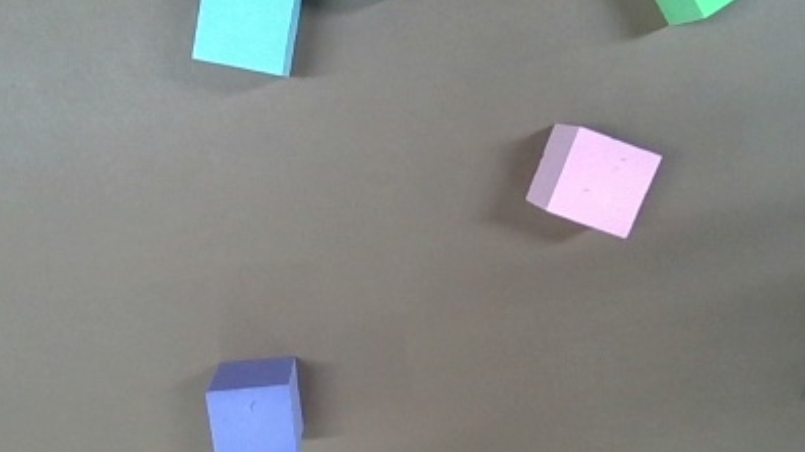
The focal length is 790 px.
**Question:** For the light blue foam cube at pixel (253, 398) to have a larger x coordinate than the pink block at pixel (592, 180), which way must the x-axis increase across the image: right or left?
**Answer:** Left.

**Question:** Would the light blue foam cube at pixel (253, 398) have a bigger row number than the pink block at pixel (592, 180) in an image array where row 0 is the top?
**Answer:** Yes.

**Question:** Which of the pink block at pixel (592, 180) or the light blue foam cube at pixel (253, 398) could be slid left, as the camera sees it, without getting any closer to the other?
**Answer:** The light blue foam cube.

